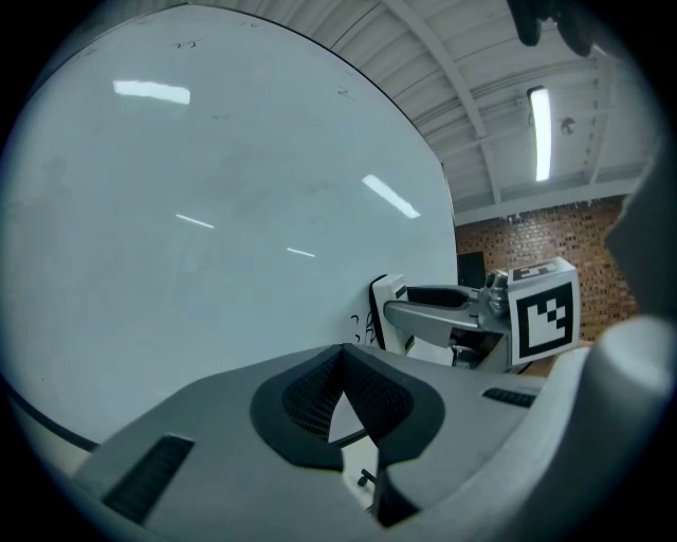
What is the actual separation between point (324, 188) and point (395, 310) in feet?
0.522

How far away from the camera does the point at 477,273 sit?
1337 millimetres

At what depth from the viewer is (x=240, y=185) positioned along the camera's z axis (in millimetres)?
120

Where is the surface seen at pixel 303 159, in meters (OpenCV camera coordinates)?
(-0.042, -0.129, 0.161)

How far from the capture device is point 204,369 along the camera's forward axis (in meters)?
0.090

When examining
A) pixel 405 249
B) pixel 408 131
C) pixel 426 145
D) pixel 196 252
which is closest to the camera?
pixel 196 252

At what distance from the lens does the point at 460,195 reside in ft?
6.273

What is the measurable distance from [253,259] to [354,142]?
24.5 centimetres

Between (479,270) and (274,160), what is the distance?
1.917 meters

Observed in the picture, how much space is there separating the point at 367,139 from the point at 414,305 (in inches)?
11.63

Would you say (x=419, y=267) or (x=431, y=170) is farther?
(x=431, y=170)

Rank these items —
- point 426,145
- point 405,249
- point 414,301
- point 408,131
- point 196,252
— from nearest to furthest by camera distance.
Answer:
point 196,252, point 414,301, point 405,249, point 408,131, point 426,145

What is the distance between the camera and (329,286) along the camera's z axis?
6.61 inches

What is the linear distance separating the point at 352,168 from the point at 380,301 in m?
0.188

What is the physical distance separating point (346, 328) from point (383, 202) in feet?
0.659

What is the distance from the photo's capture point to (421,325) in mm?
142

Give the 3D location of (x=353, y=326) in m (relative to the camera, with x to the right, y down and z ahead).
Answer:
(0.017, 0.066, 0.182)

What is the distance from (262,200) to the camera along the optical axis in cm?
13.2

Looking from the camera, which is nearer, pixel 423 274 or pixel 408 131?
pixel 423 274

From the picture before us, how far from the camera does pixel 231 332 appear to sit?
108 mm

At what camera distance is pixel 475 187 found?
1692 mm

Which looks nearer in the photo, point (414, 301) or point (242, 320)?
point (242, 320)

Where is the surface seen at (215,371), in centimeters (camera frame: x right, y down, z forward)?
(-9.8, 7.9, 9.5)
